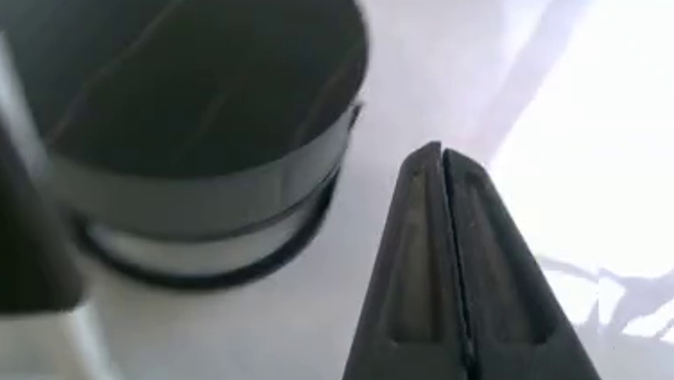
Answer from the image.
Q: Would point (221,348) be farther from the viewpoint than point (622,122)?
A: no
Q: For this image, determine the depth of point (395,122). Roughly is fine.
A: 1129 mm
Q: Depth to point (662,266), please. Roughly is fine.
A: 1031 mm
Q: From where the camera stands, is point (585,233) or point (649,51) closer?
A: point (585,233)
